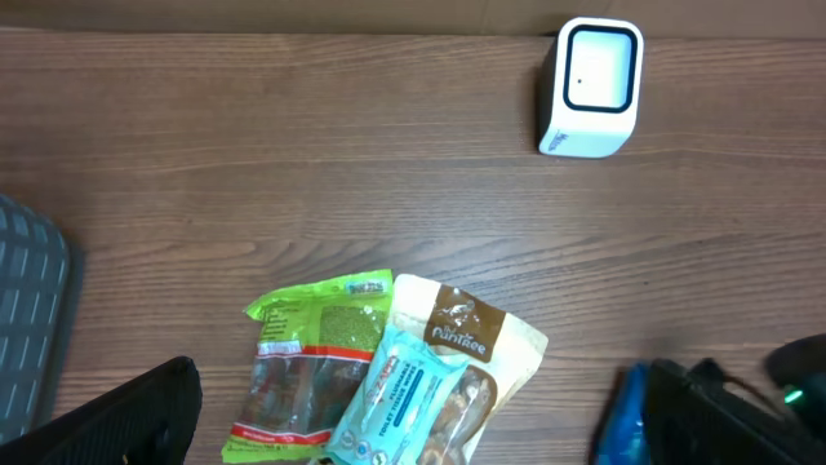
How much must you move, and which ways, to put your fingers on the packet at pixel (x=380, y=437)?
a) 2.8 centimetres to the right, 22.3 centimetres up, 15.9 centimetres forward b) 2.8 centimetres to the right, 22.3 centimetres down, 15.9 centimetres forward c) 2.8 centimetres to the left, 22.3 centimetres down, 15.9 centimetres forward d) 2.8 centimetres to the left, 22.3 centimetres up, 15.9 centimetres forward
c) 2.8 centimetres to the left, 22.3 centimetres down, 15.9 centimetres forward
Give the horizontal offset in the image from the fingertips to the tan bag at pixel (x=436, y=311).
a) 2.1 centimetres to the left b) 2.1 centimetres to the right
b) 2.1 centimetres to the right
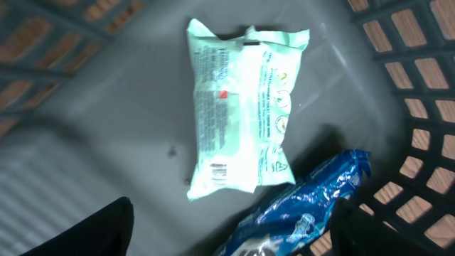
How much must you move, and which ways, to put your fingers on the packet at pixel (x=245, y=66)?
a) 1.2 centimetres to the right, 4.3 centimetres up, 8.2 centimetres forward b) 1.2 centimetres to the right, 4.3 centimetres down, 8.2 centimetres forward
a) 1.2 centimetres to the right, 4.3 centimetres up, 8.2 centimetres forward
